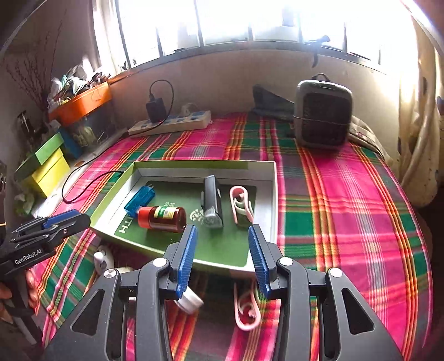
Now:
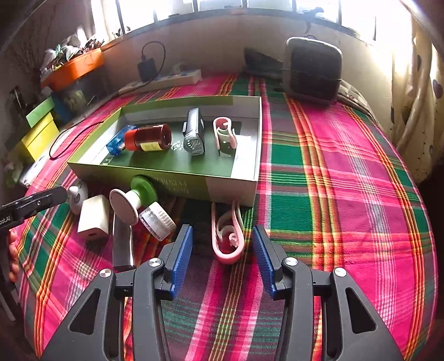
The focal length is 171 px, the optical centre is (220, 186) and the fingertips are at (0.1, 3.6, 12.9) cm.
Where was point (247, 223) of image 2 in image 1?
[262, 297]
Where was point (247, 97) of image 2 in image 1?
[261, 157]
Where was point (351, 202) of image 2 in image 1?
[354, 266]
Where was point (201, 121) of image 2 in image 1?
[218, 191]
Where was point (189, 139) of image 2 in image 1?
[208, 217]
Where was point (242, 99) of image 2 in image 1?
[256, 163]
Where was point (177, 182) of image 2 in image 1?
[202, 267]
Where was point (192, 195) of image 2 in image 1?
[215, 272]
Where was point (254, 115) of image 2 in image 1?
[268, 178]
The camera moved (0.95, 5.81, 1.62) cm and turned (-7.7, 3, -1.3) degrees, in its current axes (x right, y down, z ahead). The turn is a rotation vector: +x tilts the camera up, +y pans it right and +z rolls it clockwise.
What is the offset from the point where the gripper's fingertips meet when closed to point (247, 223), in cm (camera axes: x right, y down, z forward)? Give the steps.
Match in image 1: (262, 297)
Lens distortion: too large to triangulate
Depth by eye: about 13.6 cm
Right of the camera = (x - centre x) * depth / focal length = (247 - 220) * 13.6 / 171 = 2.1 cm
Down from the camera = (y - centre y) * depth / focal length = (223 - 186) * 13.6 / 171 = 2.9 cm
Offset = (right, down, depth) - fingertips = (2.1, 2.9, 13.6) - (0.1, 3.6, 12.9) = (2.0, -0.7, 0.7) cm
Between the fingers? maybe
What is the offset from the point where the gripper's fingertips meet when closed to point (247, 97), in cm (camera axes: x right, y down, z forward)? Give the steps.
Match in image 1: (261, 157)
Lens distortion: too large to triangulate
Depth by eye: about 20.6 cm
Right of the camera: about 3.6 cm
Down from the camera: about -12.0 cm
Offset = (right, down, depth) - fingertips = (3.6, -12.0, 20.6) - (0.1, 3.6, 12.9) = (3.5, -15.6, 7.7) cm
Between the fingers? no
